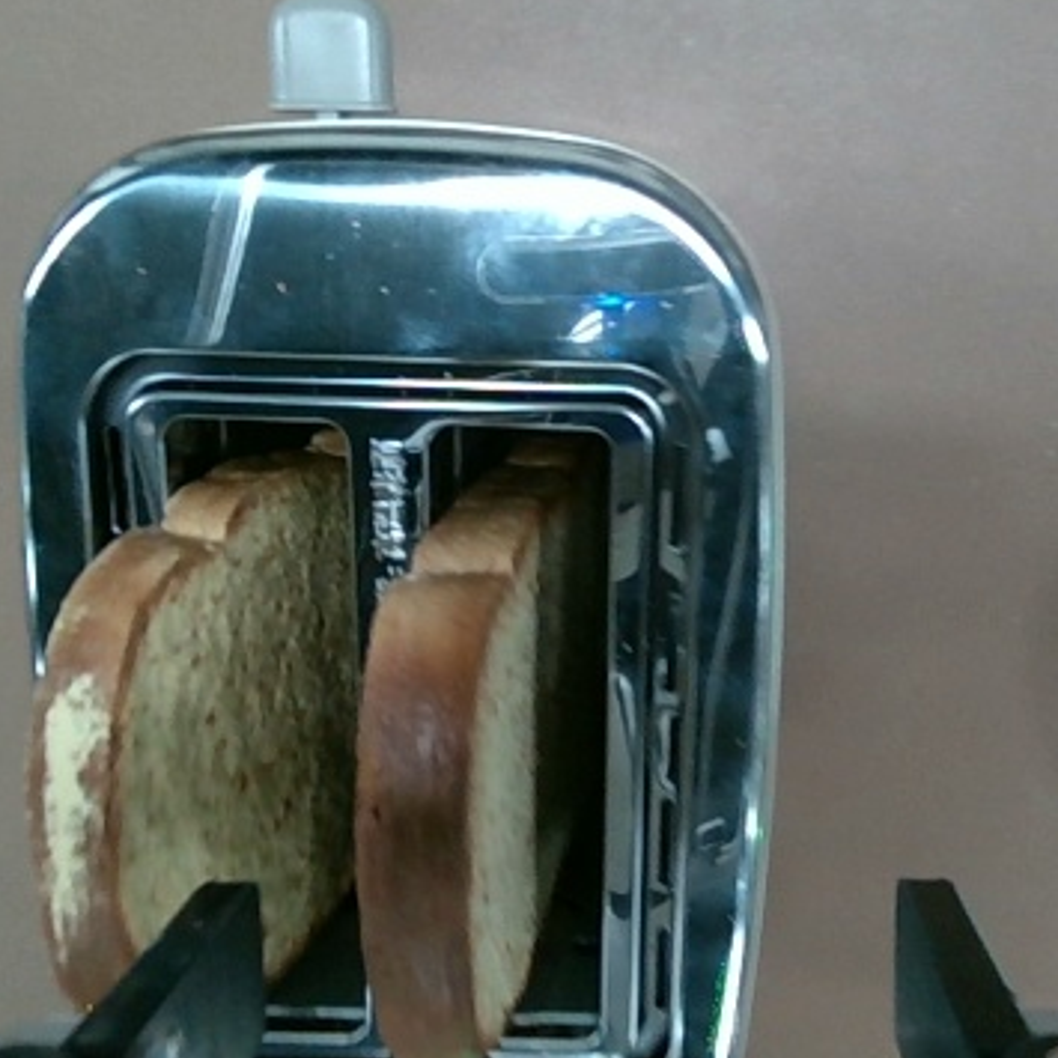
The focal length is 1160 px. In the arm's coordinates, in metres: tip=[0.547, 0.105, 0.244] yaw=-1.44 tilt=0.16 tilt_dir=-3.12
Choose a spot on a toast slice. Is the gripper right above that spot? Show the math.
Toast slice: pixel (481, 707)
Spot straight below the gripper: (608, 687)
Gap right in the image: about -0.020 m
Gap up in the image: about 0.013 m
Image right, in the arm's axes = (cos(yaw), sin(yaw)) = (cos(-1.44), sin(-1.44)) = (0.130, -0.991)
Image up, in the arm's axes = (-sin(yaw), cos(yaw)) = (0.991, 0.130)
Move = gap right * image right + gap up * image up = -0.020 * (0.130, -0.991) + 0.013 * (0.991, 0.130) = (0.010, 0.022) m
New position = tip + move = (0.547, 0.105) + (0.010, 0.022) = (0.557, 0.127) m
Distance to move = sqrt(0.010^2 + 0.022^2) = 0.024 m
Lined up (within 0.02 m)? 0.024 >= 0.02, so no
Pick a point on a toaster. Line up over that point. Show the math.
Toaster: pixel (421, 290)
Spot straight below the gripper: (608, 687)
Gap right in the image: about -0.033 m
Gap up in the image: about 0.081 m
Image right, in the arm's axes = (cos(yaw), sin(yaw)) = (cos(-1.44), sin(-1.44)) = (0.130, -0.991)
Image up, in the arm's axes = (-sin(yaw), cos(yaw)) = (0.991, 0.130)
Move = gap right * image right + gap up * image up = -0.033 * (0.130, -0.991) + 0.081 * (0.991, 0.130) = (0.076, 0.043) m
New position = tip + move = (0.547, 0.105) + (0.076, 0.043) = (0.623, 0.148) m
Distance to move = sqrt(0.076^2 + 0.043^2) = 0.087 m
Lined up before moving (within 0.02 m)? 0.087 >= 0.02, so no
